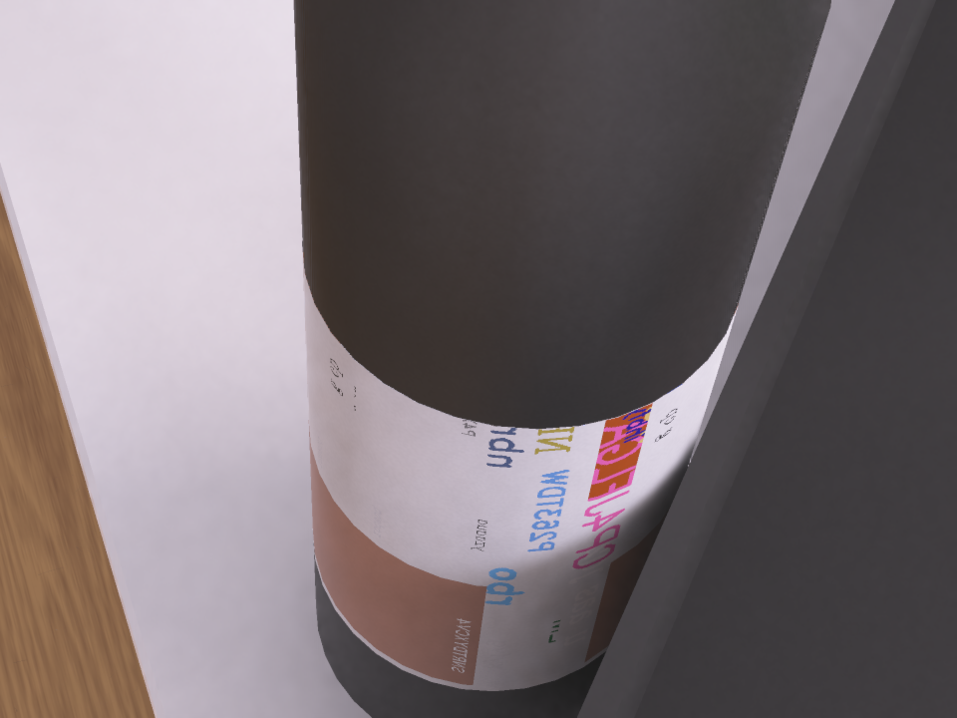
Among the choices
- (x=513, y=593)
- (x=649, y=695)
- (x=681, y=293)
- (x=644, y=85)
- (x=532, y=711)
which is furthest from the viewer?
(x=649, y=695)

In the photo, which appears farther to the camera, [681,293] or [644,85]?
[681,293]

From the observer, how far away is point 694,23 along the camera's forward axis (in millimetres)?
238

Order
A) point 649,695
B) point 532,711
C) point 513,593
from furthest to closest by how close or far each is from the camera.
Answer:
point 649,695, point 532,711, point 513,593

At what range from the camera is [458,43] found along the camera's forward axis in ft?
0.784

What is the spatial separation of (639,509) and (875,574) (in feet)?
0.475

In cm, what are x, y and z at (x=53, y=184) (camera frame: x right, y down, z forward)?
(-13.7, -5.6, 53.4)

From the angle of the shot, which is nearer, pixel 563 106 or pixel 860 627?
pixel 563 106

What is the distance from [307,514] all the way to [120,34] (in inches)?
8.06

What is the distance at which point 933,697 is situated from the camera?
44.5 centimetres

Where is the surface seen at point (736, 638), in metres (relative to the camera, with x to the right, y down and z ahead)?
(0.070, 0.076, 0.451)

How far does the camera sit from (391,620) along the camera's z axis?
15.08 inches

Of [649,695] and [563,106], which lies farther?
[649,695]

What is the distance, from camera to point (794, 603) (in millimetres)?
459

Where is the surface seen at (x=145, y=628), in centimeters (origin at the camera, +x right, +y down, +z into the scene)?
(-9.0, 7.3, 44.5)

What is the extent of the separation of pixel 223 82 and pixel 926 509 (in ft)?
0.890

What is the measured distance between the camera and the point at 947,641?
455 mm

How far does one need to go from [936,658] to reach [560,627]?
0.433ft

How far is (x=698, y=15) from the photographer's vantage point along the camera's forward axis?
23.8 cm

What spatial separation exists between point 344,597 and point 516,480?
0.303 feet

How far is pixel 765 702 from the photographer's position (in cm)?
44.1

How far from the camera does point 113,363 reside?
0.495m

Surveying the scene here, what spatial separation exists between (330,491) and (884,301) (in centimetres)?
23.1
